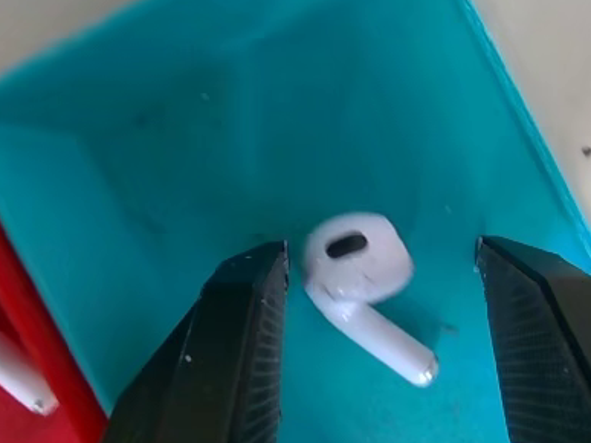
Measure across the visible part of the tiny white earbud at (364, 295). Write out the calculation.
Physical size ≈ 2.5 cm
Opposite edges: (344, 214), (380, 361)
Apparent size = √((380 - 344)² + (361 - 214)²) = 151 px
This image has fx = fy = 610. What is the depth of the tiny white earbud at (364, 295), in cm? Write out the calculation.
Depth = focal length × physical size / apparent size = 610 × 2.5 / 151 = 10.1 cm
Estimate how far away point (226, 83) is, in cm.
10.6
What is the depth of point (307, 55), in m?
0.106
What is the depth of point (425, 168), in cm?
10.8
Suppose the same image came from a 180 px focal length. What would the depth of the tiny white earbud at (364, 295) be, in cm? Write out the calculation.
Depth = focal length × physical size / apparent size = 180 × 2.5 / 151 = 3.0 cm
